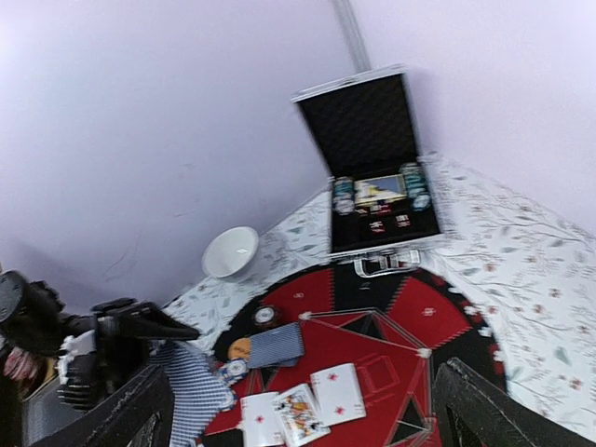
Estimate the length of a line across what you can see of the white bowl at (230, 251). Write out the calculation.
Actual size ≈ 12.4 cm
Edge pixels: (207, 274), (253, 229)
Apparent size = √((253 - 207)² + (274 - 229)²) = 64 px
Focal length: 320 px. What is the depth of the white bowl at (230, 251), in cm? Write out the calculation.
Depth = focal length · actual size / apparent size = 320 · 12.4 / 64 = 62.0 cm
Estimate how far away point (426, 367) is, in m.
0.379
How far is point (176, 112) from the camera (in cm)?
53.4
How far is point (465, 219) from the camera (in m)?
0.515
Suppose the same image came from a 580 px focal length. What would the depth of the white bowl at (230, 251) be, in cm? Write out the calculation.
Depth = focal length · actual size / apparent size = 580 · 12.4 / 64 = 112.4 cm
